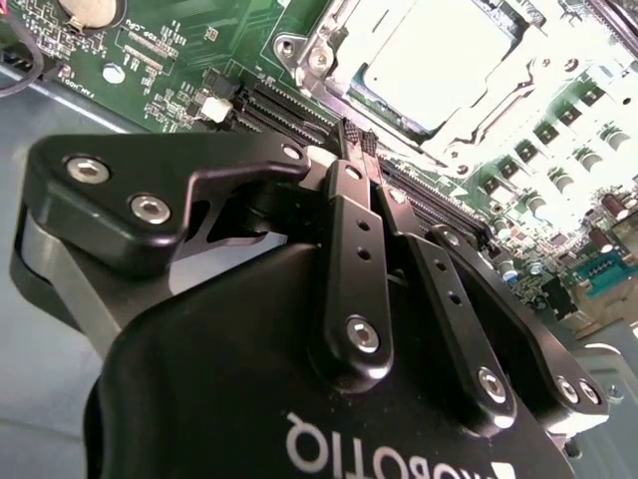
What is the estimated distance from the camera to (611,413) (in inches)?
6.86

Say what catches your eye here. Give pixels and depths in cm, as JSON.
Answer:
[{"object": "cpu cover", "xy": [479, 113], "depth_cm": 15.8}]

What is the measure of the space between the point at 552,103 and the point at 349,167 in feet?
0.32

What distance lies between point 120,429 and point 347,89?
0.14m

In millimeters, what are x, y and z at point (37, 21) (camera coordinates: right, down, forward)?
(-103, -80, 144)

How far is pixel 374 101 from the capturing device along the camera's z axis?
159 mm

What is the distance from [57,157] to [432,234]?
0.10 meters

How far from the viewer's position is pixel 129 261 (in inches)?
2.87

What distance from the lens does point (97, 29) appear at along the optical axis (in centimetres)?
14.1

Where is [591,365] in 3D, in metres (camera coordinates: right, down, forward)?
(0.134, 0.062, 0.191)

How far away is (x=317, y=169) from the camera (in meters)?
0.13

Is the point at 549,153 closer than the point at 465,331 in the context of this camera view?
No

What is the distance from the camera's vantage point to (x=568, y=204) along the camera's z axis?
0.19 m

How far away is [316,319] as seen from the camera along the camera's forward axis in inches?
2.93

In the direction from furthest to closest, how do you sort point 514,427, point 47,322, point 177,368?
point 47,322
point 514,427
point 177,368

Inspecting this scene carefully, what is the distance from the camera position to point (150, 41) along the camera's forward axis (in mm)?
148

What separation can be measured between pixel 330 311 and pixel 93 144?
2.33 inches

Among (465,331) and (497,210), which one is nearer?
(465,331)
